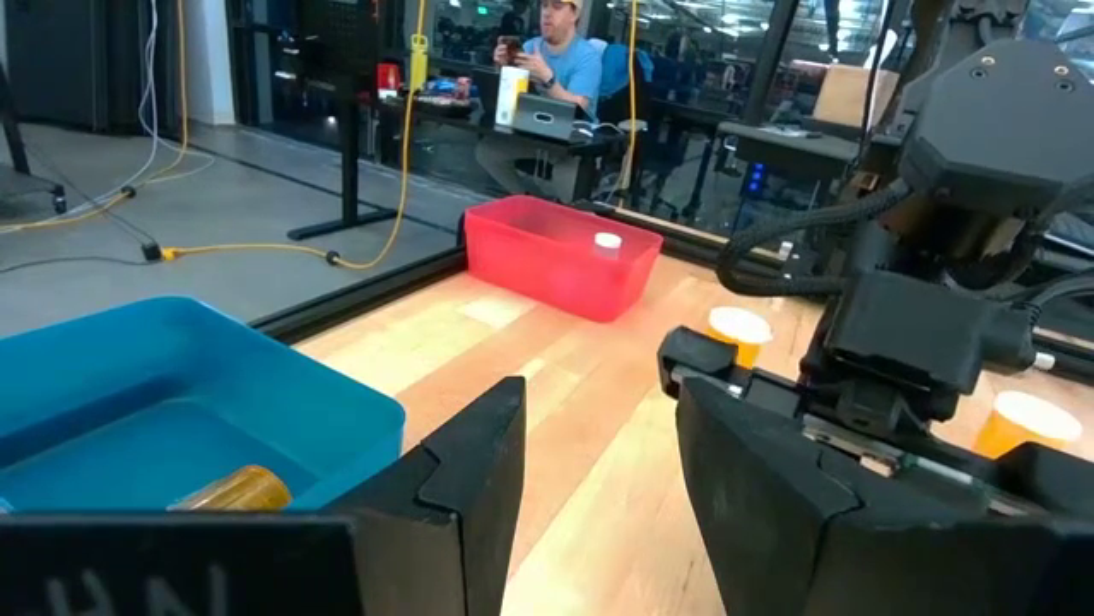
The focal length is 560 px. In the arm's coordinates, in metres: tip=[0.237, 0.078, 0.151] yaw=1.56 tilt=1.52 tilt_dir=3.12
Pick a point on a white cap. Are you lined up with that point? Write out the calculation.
White cap: pixel (735, 322)
Where the gripper would land if lowered straight down: below the image
Gap right in the image: about 0.149 m
Gap up in the image: about 0.299 m
Image right, in the arm's axes = (cos(yaw), sin(yaw)) = (cos(1.56), sin(1.56)) = (0.011, 1.000)
Image up, in the arm's axes = (-sin(yaw), cos(yaw)) = (-1.000, 0.011)
Move = gap right * image right + gap up * image up = 0.149 * (0.011, 1.000) + 0.299 * (-1.000, 0.011) = (-0.297, 0.152) m
New position = tip + move = (0.237, 0.078) + (-0.297, 0.152) = (-0.060, 0.230) m
Distance to move = sqrt((-0.297)^2 + 0.152^2) = 0.334 m
Lined up (within 0.02 m)? 0.334 >= 0.02, so no
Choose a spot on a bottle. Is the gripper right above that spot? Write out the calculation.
Bottle: pixel (252, 490)
Where the gripper would land if lowered straight down: below the image
Gap right in the image: about -0.115 m
Gap up in the image: about 0.089 m
Image right, in the arm's axes = (cos(yaw), sin(yaw)) = (cos(1.56), sin(1.56)) = (0.011, 1.000)
Image up, in the arm's axes = (-sin(yaw), cos(yaw)) = (-1.000, 0.011)
Move = gap right * image right + gap up * image up = -0.115 * (0.011, 1.000) + 0.089 * (-1.000, 0.011) = (-0.090, -0.114) m
New position = tip + move = (0.237, 0.078) + (-0.090, -0.114) = (0.147, -0.036) m
Distance to move = sqrt((-0.090)^2 + (-0.114)^2) = 0.145 m
Lined up (within 0.02 m)? 0.145 >= 0.02, so no
